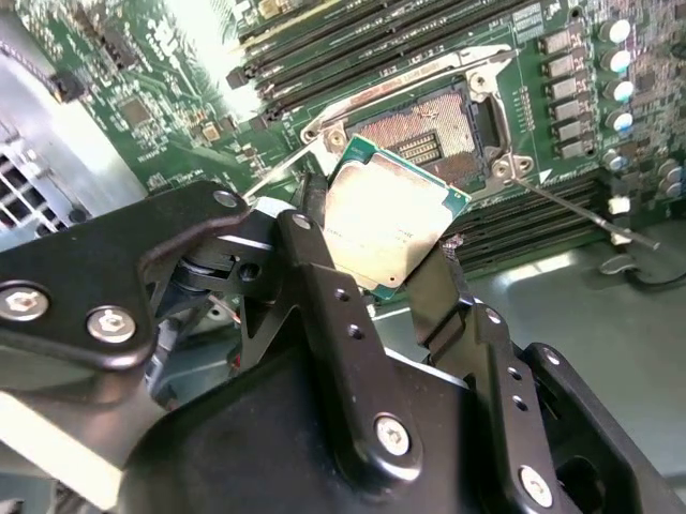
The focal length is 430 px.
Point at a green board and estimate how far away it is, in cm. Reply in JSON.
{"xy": [162, 64], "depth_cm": 19.3}
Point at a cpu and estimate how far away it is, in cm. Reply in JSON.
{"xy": [390, 221], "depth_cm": 14.4}
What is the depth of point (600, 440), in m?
0.091
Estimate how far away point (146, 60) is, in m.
0.192
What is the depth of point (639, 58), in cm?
18.5
